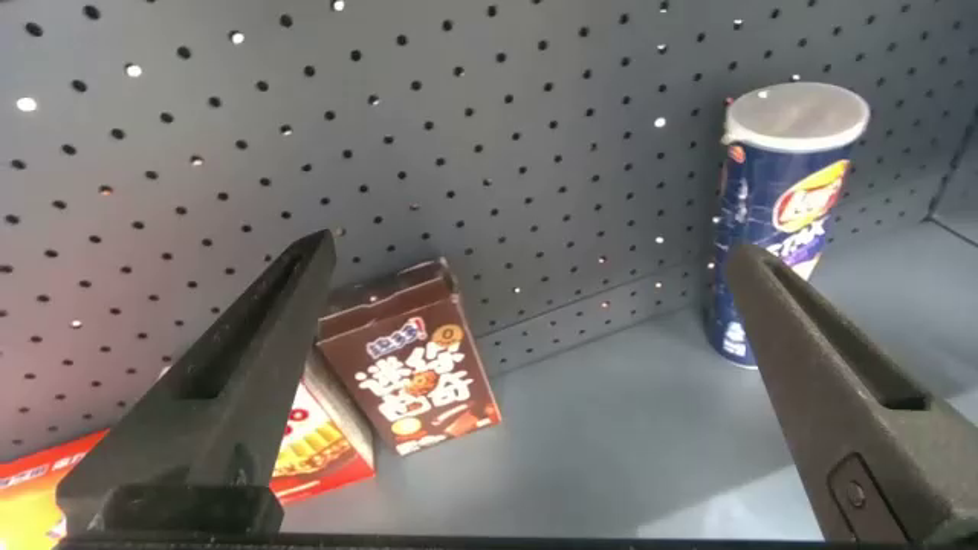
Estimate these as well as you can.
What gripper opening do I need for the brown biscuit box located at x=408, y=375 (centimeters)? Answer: 9 centimeters
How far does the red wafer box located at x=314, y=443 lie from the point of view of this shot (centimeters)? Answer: 35 centimeters
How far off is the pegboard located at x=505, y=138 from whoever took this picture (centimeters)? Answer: 31 centimeters
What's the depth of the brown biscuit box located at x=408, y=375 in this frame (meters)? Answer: 0.35 meters
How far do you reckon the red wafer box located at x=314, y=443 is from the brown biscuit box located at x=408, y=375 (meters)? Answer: 0.08 meters
